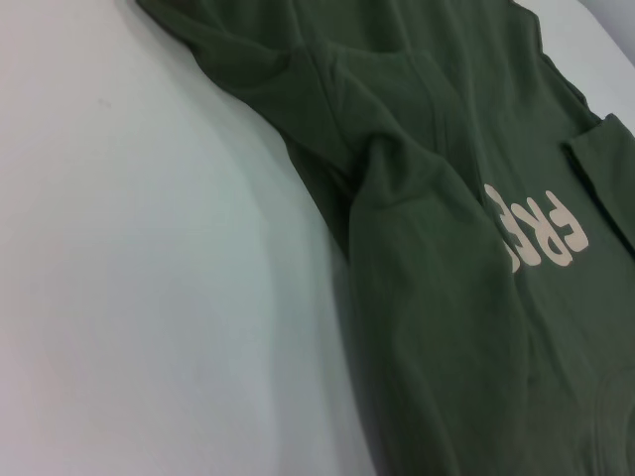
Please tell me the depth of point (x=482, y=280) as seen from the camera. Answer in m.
about 0.254 m
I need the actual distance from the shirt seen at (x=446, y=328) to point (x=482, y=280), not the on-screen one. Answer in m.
about 0.032 m
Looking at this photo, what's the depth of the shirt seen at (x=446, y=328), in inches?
about 9.2 in
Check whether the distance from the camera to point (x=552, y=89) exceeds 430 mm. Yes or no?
yes
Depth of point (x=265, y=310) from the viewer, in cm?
about 22.1 cm
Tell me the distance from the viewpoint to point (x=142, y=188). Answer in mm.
about 219 mm
